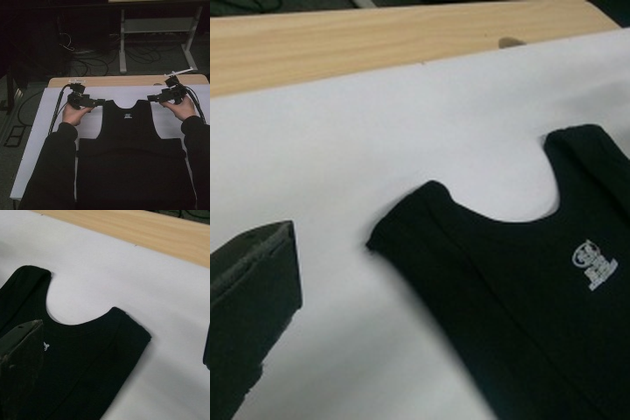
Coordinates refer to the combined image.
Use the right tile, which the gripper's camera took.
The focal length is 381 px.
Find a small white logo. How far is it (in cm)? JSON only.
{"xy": [594, 263], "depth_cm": 21.9}
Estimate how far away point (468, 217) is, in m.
0.205
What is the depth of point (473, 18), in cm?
39.3
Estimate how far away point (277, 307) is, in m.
0.078
